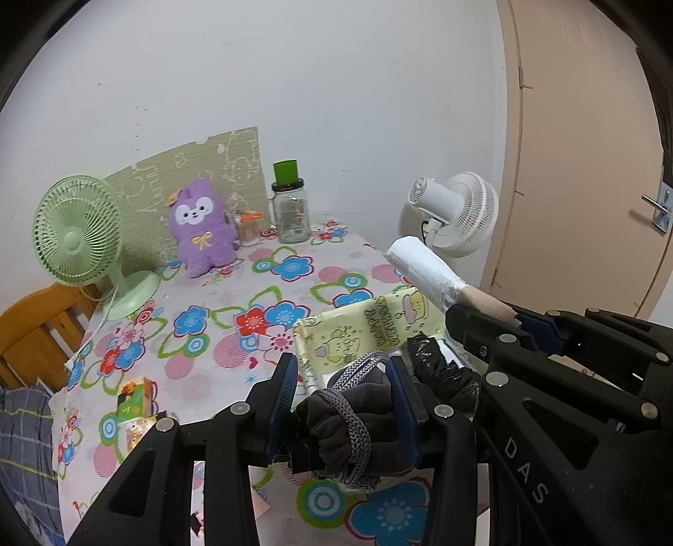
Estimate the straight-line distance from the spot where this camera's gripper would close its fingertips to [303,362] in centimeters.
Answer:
7.6

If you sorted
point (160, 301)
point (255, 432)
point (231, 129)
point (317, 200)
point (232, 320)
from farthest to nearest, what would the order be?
point (317, 200), point (231, 129), point (160, 301), point (232, 320), point (255, 432)

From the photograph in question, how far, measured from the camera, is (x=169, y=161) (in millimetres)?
455

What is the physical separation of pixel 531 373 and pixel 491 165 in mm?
1227

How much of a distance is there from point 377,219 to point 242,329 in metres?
0.606

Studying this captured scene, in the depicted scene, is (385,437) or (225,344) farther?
(225,344)

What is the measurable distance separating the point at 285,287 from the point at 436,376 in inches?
11.72

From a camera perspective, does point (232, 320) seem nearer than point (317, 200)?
Yes

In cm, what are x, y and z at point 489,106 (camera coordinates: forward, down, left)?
(74.3, -79.5, -63.6)

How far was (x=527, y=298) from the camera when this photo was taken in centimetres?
103.4

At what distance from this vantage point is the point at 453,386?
0.755ft

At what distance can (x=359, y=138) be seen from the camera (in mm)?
643

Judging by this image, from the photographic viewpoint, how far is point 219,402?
27.1 centimetres

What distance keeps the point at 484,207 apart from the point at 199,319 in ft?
2.410

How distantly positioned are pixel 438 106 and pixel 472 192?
347 mm

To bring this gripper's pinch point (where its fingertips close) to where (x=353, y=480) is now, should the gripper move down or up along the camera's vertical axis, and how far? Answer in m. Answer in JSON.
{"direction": "down", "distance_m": 0.034}

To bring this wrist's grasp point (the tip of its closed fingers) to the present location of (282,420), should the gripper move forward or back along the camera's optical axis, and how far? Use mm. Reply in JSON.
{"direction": "back", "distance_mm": 50}

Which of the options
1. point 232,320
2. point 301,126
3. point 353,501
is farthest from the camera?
point 301,126

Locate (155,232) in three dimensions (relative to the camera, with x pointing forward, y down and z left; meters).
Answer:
(0.523, -0.155, 0.467)

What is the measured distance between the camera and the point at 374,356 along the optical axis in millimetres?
121

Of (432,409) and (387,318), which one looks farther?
(387,318)

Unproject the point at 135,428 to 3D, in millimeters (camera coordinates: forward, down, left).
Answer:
(207, 164, 247)

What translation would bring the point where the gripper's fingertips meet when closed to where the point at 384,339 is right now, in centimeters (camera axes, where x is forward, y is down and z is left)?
(14.9, 1.6, -4.9)

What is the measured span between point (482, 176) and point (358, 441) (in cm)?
120.0

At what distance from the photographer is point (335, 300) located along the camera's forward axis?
0.410 m

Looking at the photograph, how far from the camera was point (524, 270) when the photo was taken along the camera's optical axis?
3.285 ft

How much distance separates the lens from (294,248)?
1.836 feet
